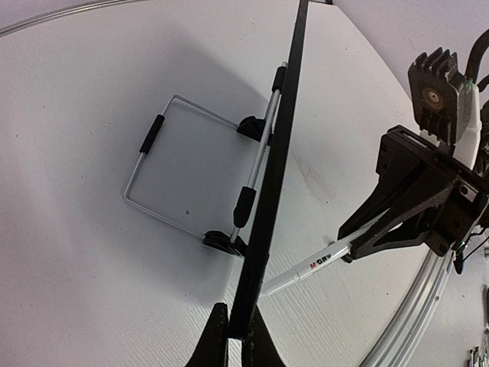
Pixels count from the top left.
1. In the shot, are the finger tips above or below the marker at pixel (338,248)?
Below.
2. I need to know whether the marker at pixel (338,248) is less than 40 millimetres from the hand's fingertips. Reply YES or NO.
NO.
